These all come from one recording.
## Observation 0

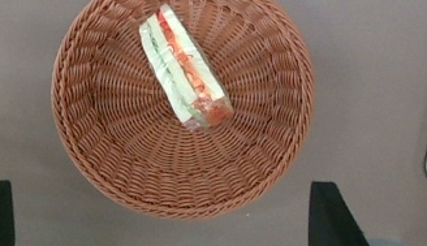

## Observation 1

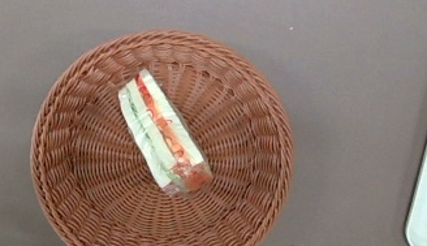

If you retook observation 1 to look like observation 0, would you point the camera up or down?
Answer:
down
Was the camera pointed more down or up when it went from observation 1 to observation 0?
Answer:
down
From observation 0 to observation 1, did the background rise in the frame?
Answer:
no
